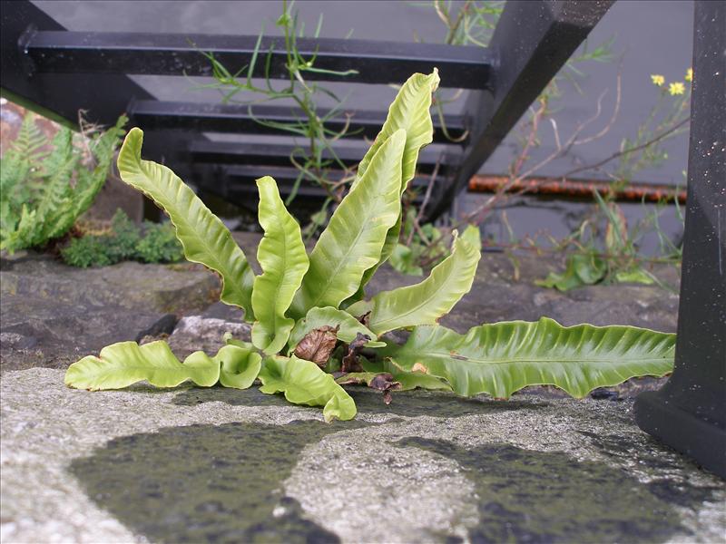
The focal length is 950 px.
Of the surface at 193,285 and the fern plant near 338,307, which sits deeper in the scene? surface at 193,285
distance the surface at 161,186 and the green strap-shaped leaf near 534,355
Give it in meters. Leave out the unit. 0.257
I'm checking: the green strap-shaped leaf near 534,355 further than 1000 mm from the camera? Nope
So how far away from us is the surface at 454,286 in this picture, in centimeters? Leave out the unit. 61.3
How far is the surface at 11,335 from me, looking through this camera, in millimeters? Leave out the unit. 689
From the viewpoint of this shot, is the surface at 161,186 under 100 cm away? Yep
